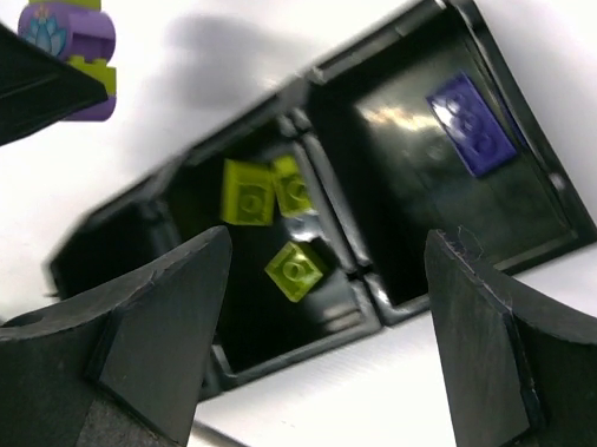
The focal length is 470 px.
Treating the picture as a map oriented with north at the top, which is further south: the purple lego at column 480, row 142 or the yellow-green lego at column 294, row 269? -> the yellow-green lego
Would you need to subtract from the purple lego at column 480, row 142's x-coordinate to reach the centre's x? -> yes
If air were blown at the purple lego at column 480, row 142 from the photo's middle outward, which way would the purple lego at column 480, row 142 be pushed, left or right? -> right
